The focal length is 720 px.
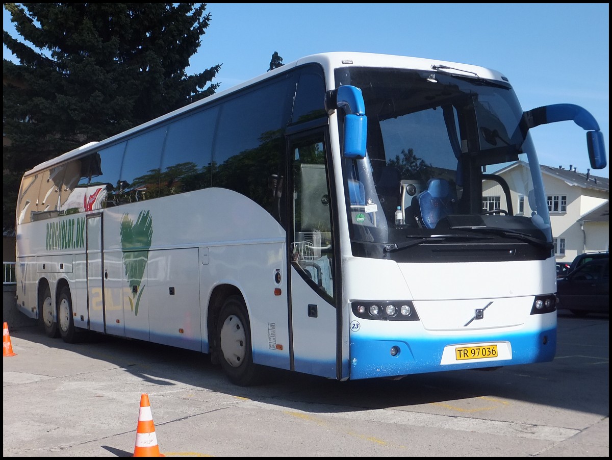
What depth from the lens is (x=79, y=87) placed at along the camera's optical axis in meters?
24.0

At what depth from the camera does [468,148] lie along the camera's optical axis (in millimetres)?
7789

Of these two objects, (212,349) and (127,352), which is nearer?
(212,349)

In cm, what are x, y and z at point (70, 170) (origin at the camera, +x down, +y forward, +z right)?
(-130, 1566, -515)

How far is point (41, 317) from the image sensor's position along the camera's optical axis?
17.2m

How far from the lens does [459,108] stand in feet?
25.8

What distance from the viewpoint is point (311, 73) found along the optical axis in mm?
7762

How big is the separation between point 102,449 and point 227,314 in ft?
10.9

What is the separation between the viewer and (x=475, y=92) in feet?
26.2

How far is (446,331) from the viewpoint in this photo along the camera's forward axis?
23.4 feet

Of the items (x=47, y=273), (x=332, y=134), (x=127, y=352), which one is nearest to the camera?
(x=332, y=134)

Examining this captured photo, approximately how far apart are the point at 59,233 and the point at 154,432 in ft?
36.6

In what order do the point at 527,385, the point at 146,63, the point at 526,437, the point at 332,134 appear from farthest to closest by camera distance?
the point at 146,63
the point at 527,385
the point at 332,134
the point at 526,437

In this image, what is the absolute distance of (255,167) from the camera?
8727mm

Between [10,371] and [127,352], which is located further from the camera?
[127,352]

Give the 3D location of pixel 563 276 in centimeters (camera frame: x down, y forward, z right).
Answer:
(143, 2197, 790)

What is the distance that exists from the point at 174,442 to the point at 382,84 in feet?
13.4

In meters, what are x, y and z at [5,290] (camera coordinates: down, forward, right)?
(1.68, 19.73, -8.26)

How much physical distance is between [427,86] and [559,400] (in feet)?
11.9

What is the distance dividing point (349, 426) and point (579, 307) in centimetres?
1562

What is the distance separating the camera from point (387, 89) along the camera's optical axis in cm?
750

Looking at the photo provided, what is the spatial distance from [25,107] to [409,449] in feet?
69.7
